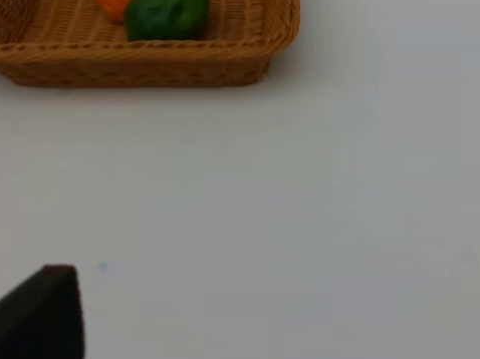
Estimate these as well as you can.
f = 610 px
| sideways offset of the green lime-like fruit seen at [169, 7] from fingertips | Left: 0.076 m. |
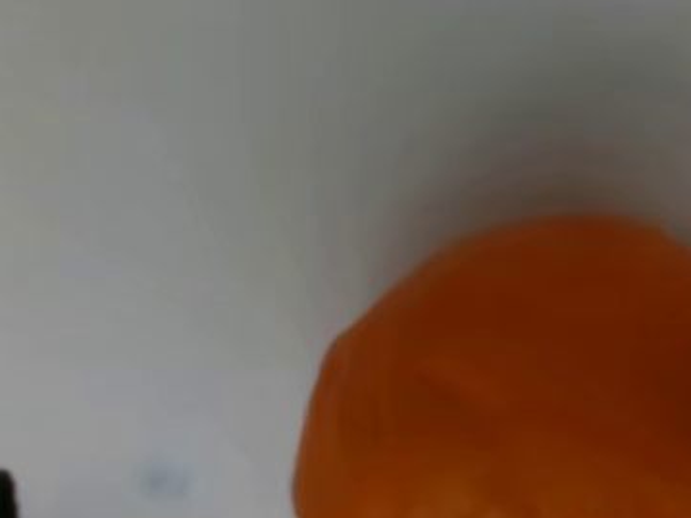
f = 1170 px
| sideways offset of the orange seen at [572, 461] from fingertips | Right: 0.014 m. |
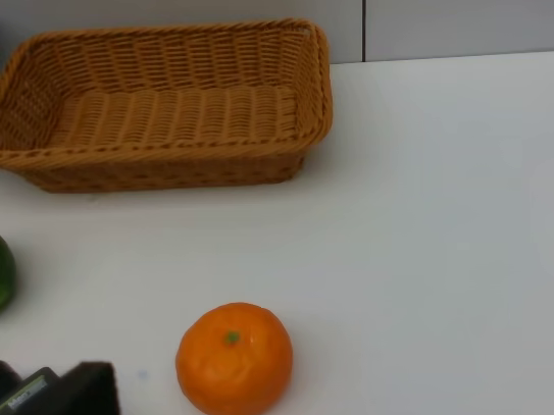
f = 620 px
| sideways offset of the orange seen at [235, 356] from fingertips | Left: 0.052 m. |
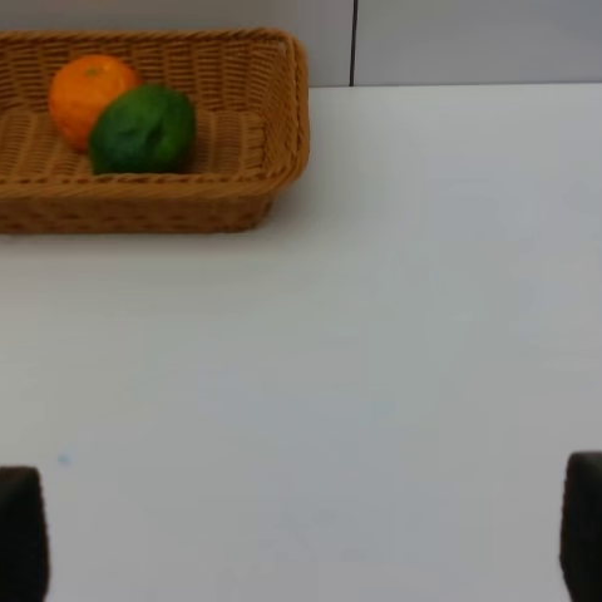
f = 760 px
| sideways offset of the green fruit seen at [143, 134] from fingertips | Left: 0.083 m. |
